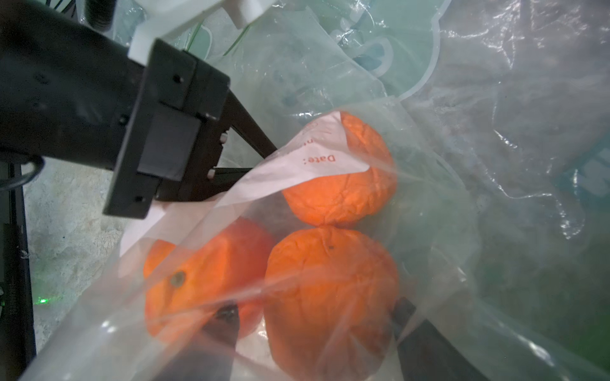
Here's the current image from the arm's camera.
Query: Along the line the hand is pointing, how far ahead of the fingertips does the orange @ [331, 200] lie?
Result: That'd be 29 mm.
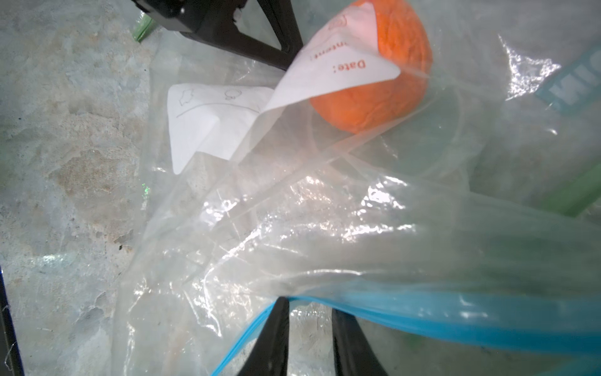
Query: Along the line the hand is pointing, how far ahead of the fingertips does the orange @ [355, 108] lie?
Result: That'd be 53 mm.
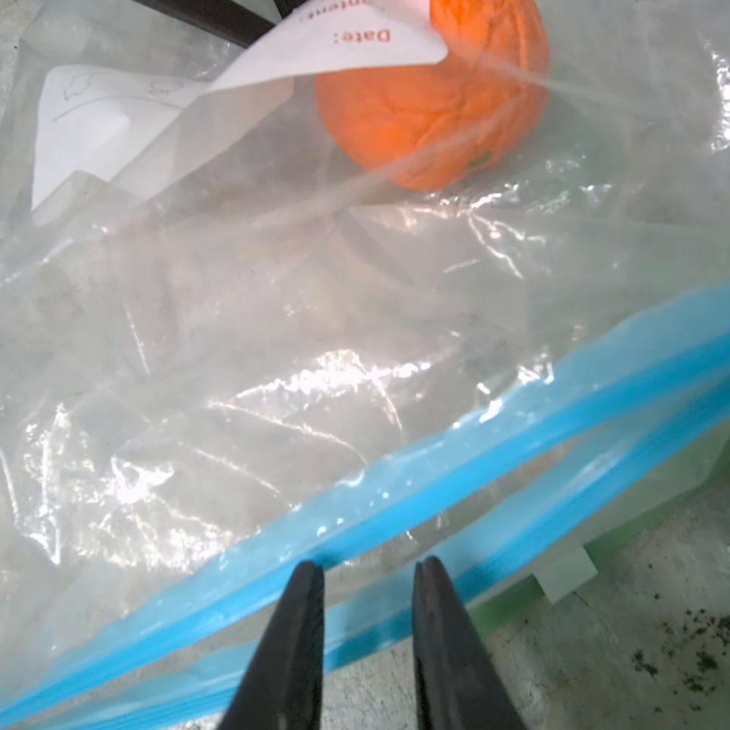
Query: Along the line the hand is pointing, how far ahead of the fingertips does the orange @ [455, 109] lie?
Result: That'd be 80 mm.
